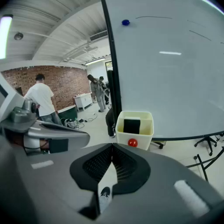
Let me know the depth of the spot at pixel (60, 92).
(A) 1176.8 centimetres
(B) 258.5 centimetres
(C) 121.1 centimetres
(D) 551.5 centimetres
B
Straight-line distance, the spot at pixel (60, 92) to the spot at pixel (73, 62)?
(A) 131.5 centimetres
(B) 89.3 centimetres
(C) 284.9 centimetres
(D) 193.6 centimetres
D
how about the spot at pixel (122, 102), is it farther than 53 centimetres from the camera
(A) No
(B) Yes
A
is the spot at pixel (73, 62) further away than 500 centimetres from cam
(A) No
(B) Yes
A
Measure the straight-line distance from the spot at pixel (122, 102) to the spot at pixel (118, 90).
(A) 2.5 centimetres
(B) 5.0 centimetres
B
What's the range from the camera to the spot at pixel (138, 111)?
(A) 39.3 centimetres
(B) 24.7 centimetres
B
